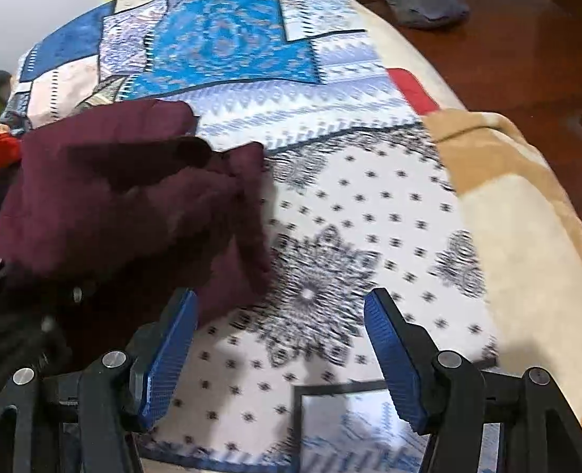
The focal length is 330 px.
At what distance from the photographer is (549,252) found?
17.5 centimetres

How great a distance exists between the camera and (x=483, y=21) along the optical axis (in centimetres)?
98.8

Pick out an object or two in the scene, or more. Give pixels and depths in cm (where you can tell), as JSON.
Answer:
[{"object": "patchwork bedspread", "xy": [371, 202], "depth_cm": 23.8}, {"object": "maroon garment", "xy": [127, 202]}, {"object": "wooden floor", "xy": [525, 38], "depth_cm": 90.3}]

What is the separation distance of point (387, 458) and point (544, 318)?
12.6 centimetres

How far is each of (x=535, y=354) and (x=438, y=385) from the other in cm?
14.0

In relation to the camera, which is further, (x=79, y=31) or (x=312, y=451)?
(x=79, y=31)

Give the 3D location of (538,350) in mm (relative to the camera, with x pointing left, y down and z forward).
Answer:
(-151, 72, 149)

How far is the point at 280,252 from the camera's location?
0.797 ft

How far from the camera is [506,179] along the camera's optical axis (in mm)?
210

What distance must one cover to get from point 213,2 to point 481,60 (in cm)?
97.7

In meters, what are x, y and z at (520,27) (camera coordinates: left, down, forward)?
(-1.018, -0.873, 0.936)

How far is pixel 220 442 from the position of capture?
165 mm

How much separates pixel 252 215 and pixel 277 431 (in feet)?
0.479

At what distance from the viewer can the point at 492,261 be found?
7.34 inches

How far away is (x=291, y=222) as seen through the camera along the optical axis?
0.829 ft

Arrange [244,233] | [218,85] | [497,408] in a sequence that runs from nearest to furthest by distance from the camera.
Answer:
[497,408]
[244,233]
[218,85]

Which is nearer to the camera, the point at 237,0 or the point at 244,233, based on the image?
the point at 244,233

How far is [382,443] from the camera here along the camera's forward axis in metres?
0.155
